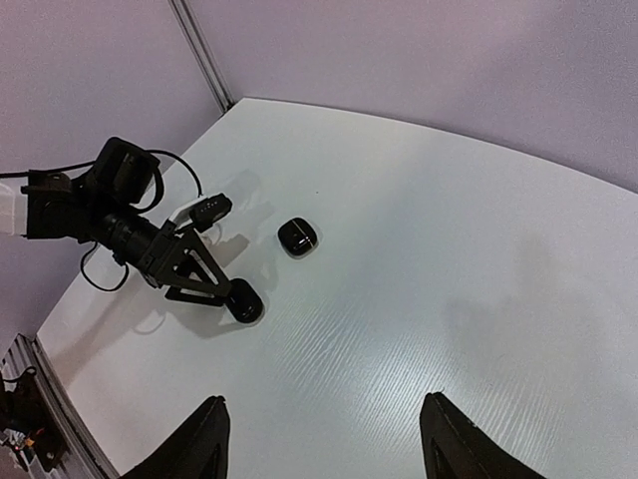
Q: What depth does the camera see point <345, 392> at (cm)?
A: 33.3 centimetres
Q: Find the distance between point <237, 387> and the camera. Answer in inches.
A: 14.2 inches
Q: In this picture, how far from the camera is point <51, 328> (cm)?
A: 48.3 centimetres
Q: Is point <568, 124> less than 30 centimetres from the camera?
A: no
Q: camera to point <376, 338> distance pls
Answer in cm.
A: 36.1 centimetres
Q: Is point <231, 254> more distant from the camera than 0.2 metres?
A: yes
